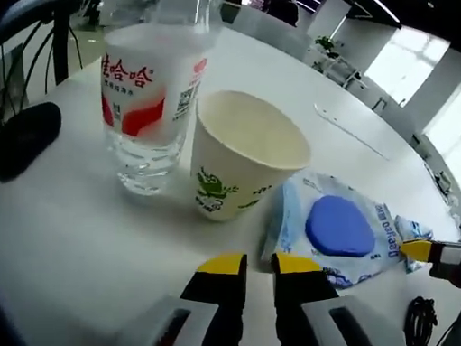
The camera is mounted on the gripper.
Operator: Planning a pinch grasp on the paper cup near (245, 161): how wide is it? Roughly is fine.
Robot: 3in
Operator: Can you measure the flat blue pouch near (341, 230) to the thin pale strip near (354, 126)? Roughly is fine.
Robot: They're about 16in apart.
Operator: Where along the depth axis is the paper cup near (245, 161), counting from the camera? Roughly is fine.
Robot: It's about 3in away.
